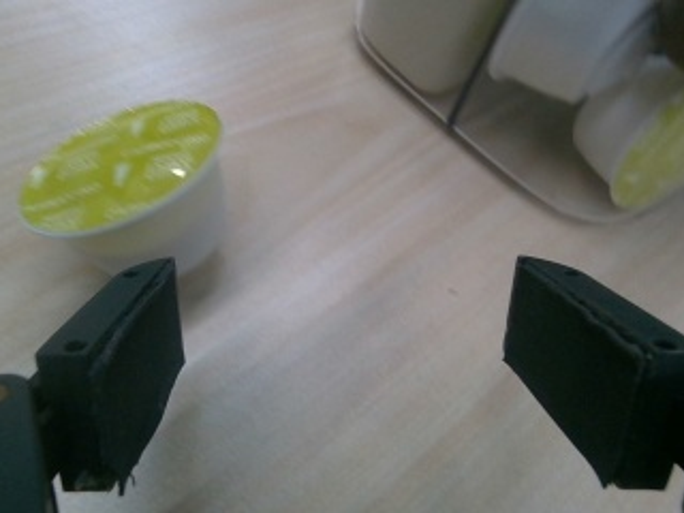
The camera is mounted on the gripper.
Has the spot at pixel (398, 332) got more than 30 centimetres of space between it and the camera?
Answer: no
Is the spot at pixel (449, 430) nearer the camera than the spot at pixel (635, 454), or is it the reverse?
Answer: the spot at pixel (635, 454)
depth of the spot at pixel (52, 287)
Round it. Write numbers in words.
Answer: thirteen centimetres
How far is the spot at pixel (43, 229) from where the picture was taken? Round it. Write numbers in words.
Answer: ten centimetres
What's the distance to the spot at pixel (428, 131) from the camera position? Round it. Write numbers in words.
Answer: nineteen centimetres
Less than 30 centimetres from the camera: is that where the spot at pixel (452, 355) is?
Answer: yes
